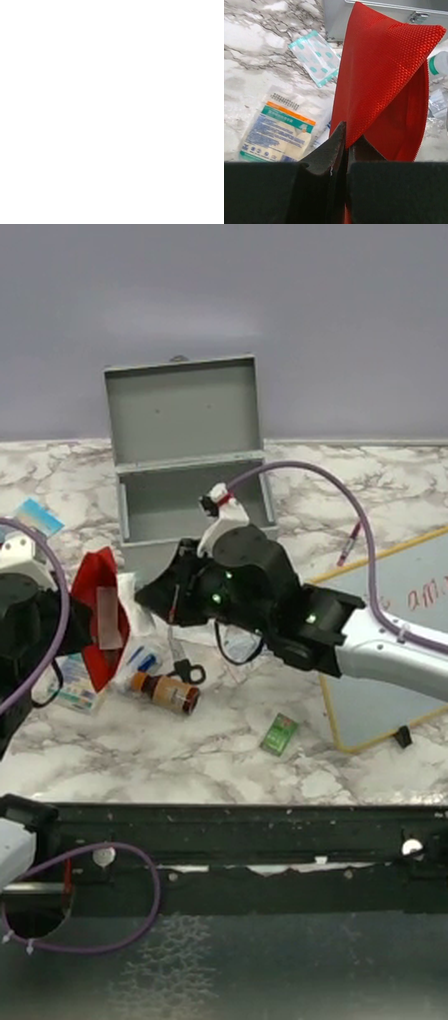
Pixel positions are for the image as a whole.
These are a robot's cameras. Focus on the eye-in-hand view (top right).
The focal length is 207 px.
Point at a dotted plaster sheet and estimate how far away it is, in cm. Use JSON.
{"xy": [316, 58], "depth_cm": 35.7}
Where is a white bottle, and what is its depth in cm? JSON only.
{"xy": [447, 61], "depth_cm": 36.1}
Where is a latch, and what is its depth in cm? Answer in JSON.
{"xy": [418, 17], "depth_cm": 31.2}
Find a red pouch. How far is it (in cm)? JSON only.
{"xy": [384, 76], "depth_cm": 9.6}
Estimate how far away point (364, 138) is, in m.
0.109
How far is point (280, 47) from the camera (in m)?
0.341
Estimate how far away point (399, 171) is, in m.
0.032
